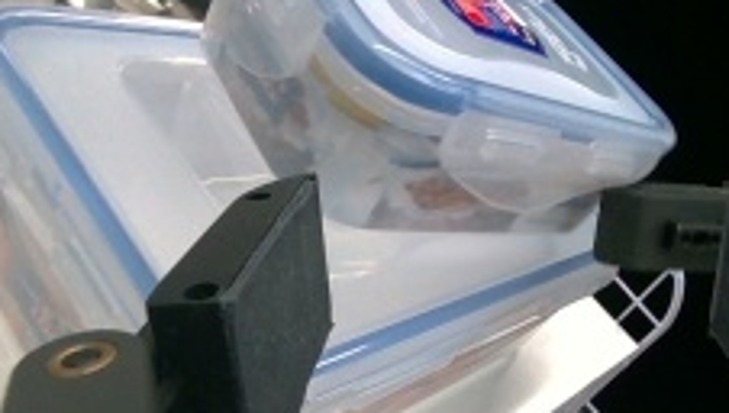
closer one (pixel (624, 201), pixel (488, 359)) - pixel (624, 201)
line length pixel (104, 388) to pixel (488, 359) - 206 millimetres
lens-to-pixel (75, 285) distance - 151 millimetres
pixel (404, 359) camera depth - 166 millimetres
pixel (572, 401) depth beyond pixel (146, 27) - 84 millimetres
